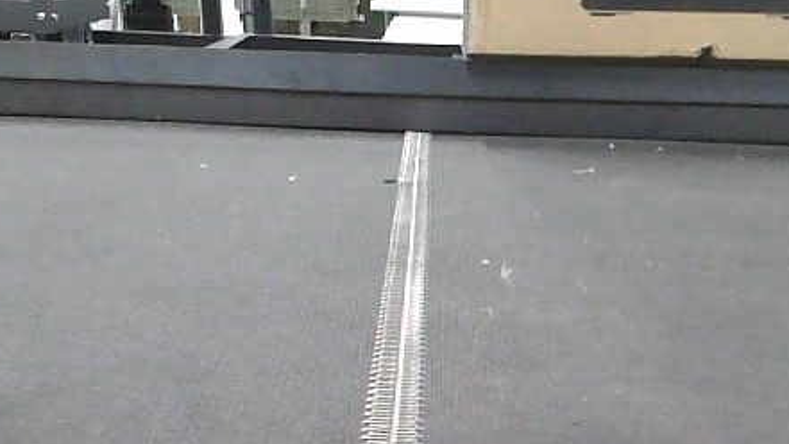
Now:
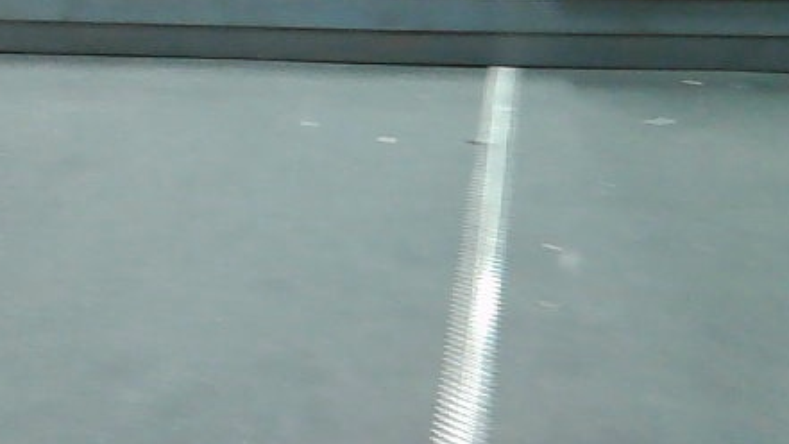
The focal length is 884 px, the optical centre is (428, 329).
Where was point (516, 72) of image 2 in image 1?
[428, 135]
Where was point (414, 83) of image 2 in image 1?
[321, 140]
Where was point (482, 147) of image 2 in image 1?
[399, 185]
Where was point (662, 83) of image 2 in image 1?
[582, 144]
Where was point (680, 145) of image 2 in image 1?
[610, 188]
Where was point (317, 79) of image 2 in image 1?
[214, 135]
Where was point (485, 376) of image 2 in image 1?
[418, 373]
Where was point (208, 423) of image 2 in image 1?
[50, 423]
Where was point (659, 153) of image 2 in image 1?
[589, 192]
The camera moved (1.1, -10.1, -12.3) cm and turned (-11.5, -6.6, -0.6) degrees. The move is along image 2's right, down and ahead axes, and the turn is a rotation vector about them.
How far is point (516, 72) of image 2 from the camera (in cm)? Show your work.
Same point in image 1: (428, 135)
Lens distortion: small
Without the rotation = (428, 135) rotated by (11.5, 6.6, 0.6) degrees = (537, -64)
Shift in y = -64 - 72 = -136 px
Pixels from centre = -64 - 329 = -393 px
Depth = (focal length * move down - pixels from centre * move ahead) / shift = (884 * (-10.1) - (-393) * (-12.3)) / (-136) = (-8928.4 - 4833.9) / (-136) = -13762.3 / (-136) = 101.2 cm
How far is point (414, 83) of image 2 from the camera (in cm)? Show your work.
Same point in image 1: (321, 140)
Lens distortion: small
Without the rotation = (321, 140) rotated by (11.5, 6.6, 0.6) degrees = (423, -55)
Shift in y = -55 - 83 = -138 px
Pixels from centre = -55 - 329 = -384 px
Depth = (focal length * move down - pixels from centre * move ahead) / shift = (884 * (-10.1) - (-384) * (-12.3)) / (-138) = (-8928.4 - 4723.2) / (-138) = -13651.6 / (-138) = 98.9 cm
